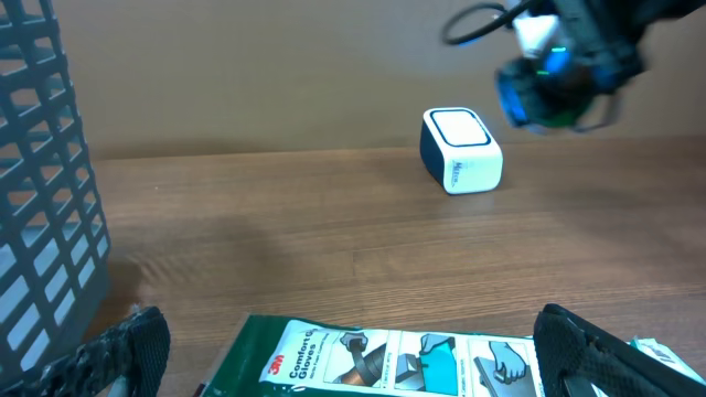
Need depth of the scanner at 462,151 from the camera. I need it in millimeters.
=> 479mm
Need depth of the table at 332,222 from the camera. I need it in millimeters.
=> 439mm
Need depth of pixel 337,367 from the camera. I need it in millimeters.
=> 249mm
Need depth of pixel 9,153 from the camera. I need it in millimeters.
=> 211mm
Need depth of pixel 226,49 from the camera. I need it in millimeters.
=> 527mm
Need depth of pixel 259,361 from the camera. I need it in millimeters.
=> 265mm
